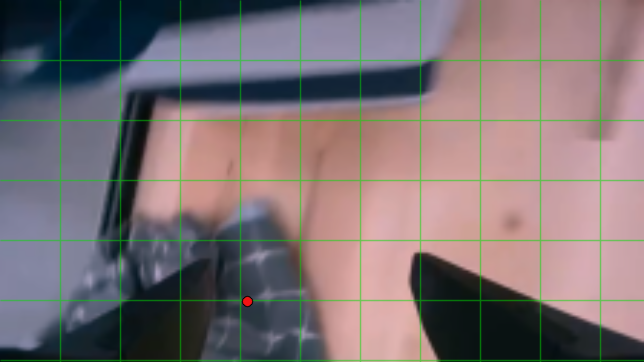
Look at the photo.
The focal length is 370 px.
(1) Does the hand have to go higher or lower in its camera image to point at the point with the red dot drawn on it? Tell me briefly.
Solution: Down from the camera's view.
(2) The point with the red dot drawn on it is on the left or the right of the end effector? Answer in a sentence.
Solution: I'm going with left.
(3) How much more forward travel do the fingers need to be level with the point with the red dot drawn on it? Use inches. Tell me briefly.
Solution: Approx. 6.4 in.
